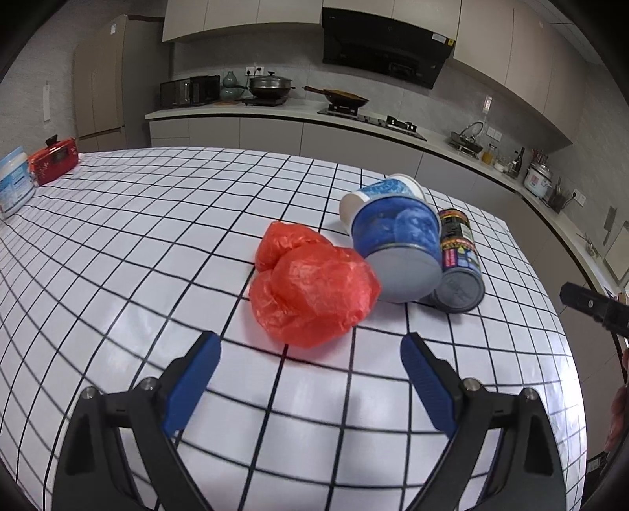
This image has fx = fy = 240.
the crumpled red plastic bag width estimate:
8 cm
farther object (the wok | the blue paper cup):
the wok
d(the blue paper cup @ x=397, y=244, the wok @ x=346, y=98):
158 cm
